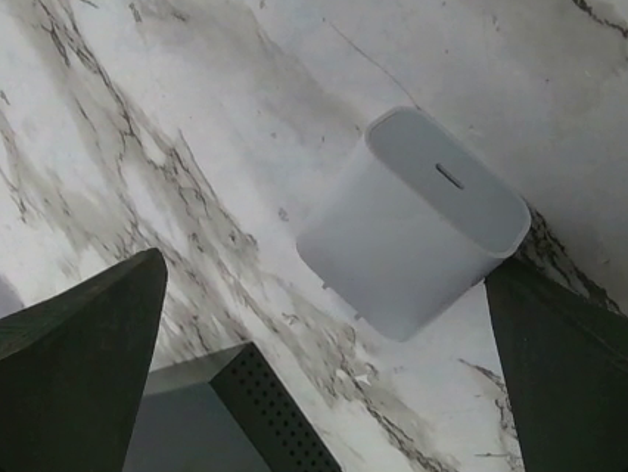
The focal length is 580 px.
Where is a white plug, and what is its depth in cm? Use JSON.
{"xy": [414, 220], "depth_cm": 12.5}
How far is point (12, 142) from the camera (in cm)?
26.5
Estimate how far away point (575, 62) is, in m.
0.12
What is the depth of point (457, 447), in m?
0.19
